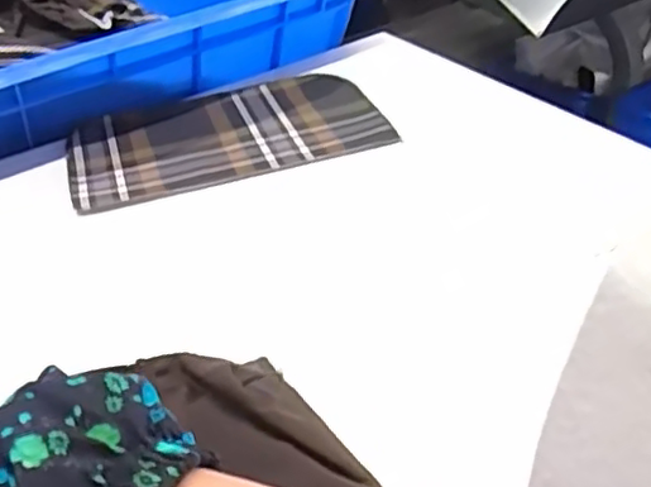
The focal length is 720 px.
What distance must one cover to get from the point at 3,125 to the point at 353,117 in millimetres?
282

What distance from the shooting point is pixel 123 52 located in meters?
0.59

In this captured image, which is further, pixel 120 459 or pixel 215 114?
pixel 215 114

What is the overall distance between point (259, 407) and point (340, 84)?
37.1 cm

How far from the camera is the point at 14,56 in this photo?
55.0 cm

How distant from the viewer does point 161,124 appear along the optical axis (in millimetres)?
615

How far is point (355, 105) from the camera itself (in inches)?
24.03

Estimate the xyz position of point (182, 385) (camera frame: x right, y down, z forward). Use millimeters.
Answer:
(-74, 73, 371)

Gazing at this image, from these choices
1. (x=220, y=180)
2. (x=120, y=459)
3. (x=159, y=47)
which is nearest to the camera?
(x=120, y=459)

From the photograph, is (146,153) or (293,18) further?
(293,18)

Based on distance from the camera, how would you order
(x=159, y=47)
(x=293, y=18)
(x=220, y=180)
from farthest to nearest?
(x=293, y=18), (x=159, y=47), (x=220, y=180)

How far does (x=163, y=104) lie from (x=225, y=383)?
364 millimetres

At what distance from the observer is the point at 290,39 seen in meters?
0.69

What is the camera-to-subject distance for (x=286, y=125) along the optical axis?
600mm

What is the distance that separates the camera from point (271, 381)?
1.195ft

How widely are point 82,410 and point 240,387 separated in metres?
0.13

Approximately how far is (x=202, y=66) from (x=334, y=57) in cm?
13.5

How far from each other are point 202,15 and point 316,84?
0.11m

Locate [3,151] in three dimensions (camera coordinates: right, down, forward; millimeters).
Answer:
(-266, -76, 591)

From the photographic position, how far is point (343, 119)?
1.974 feet

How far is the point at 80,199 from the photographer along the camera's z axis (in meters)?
0.52

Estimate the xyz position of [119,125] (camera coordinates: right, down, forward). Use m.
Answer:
(-0.176, -0.100, 0.613)

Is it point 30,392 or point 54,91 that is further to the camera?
point 54,91
